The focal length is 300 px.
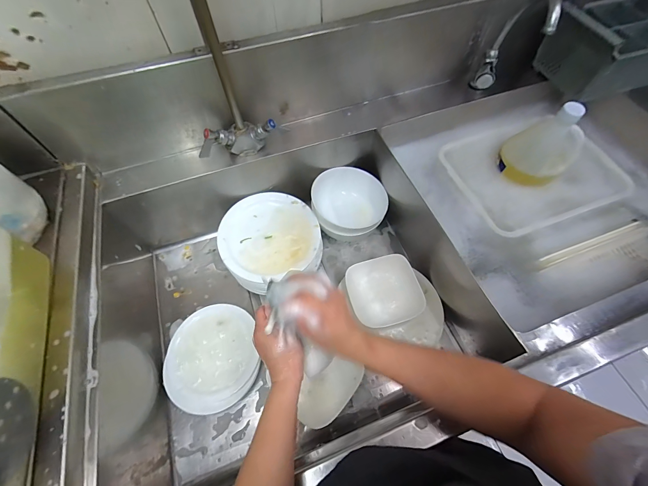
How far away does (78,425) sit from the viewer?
1.299ft

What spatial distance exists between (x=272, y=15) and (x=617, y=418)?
0.730 meters

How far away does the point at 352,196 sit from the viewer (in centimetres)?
75.6

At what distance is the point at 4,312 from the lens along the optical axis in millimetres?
358

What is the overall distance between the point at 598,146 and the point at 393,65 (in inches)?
21.61

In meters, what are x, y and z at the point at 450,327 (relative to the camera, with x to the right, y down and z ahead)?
(0.279, 0.186, 0.650)

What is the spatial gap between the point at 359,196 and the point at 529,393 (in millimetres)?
555

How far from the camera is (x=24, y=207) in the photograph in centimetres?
48.1

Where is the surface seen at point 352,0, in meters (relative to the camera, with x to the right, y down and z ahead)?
(0.056, -0.476, 0.580)

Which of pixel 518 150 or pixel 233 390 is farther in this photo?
pixel 518 150

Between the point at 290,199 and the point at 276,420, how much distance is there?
0.499 m

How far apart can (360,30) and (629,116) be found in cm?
64.8

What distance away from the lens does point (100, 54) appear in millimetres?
521

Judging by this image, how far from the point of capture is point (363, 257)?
2.448 ft

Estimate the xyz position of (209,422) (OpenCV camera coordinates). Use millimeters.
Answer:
(-222, 350, 577)

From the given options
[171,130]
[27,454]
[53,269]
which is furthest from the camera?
[171,130]

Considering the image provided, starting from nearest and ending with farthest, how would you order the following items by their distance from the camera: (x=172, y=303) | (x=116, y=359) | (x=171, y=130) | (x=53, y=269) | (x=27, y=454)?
1. (x=27, y=454)
2. (x=53, y=269)
3. (x=116, y=359)
4. (x=171, y=130)
5. (x=172, y=303)

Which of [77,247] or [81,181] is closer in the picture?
[77,247]

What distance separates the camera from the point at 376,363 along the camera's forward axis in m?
0.356

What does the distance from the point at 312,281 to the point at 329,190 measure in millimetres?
412

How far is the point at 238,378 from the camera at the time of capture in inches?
23.56

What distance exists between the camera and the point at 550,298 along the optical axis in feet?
1.887

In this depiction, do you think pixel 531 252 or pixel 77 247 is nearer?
pixel 77 247
